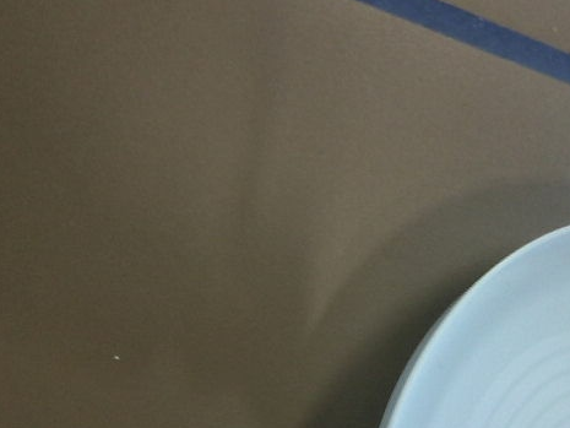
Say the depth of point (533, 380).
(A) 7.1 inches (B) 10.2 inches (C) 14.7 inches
A
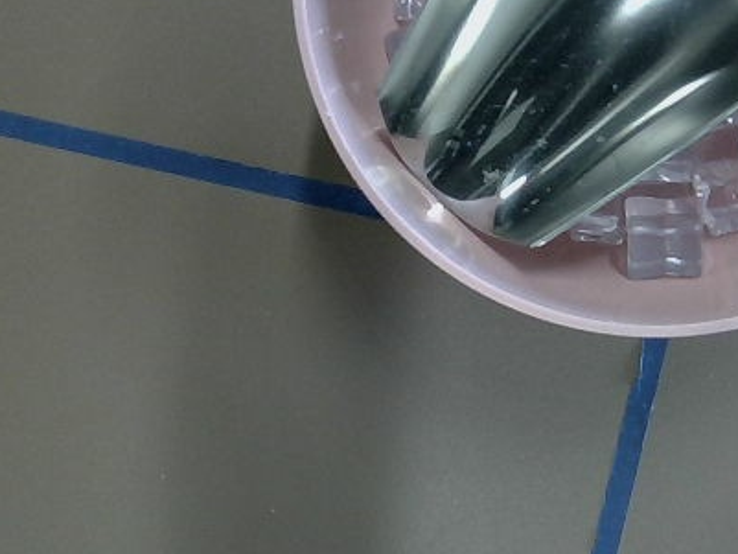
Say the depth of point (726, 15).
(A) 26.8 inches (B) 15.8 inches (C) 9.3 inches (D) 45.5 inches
C
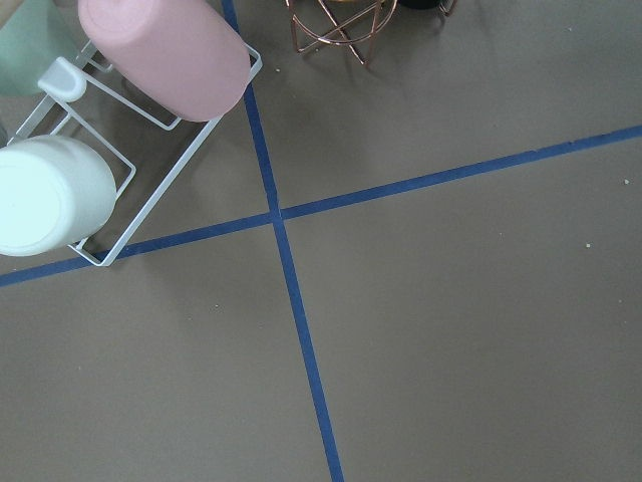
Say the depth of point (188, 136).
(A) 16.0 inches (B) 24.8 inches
A
